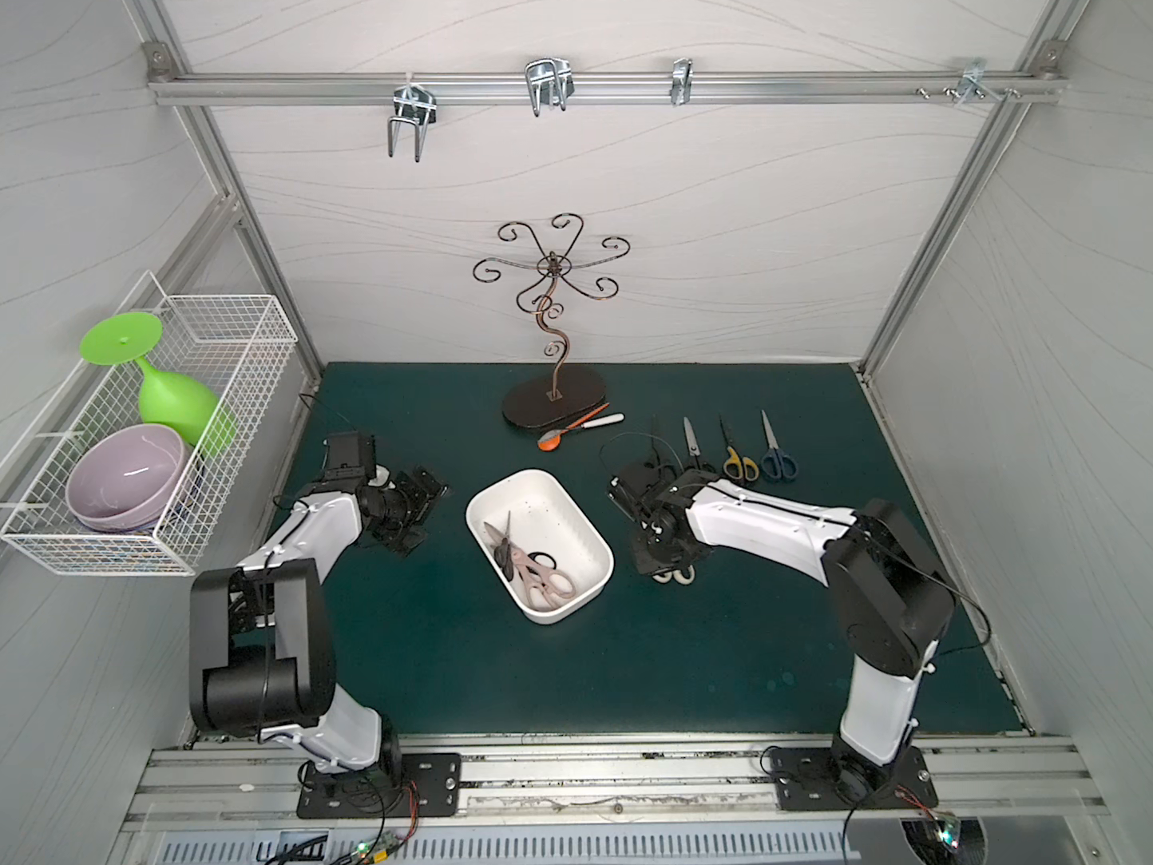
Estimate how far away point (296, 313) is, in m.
1.138
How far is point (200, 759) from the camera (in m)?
0.787
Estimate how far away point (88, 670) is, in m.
0.684
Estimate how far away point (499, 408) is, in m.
1.163
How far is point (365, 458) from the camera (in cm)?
77.3
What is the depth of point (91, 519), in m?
0.567
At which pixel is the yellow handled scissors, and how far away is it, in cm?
(737, 468), 107.6 cm
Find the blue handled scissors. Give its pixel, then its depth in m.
(776, 463), 1.074 m
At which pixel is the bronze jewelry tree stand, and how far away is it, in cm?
(562, 398), 116.5 cm
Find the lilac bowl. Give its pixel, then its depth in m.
(124, 475), 0.628 m
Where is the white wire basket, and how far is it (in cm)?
(133, 458), 62.4 cm
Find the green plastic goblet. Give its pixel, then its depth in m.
(188, 405), 0.642 m
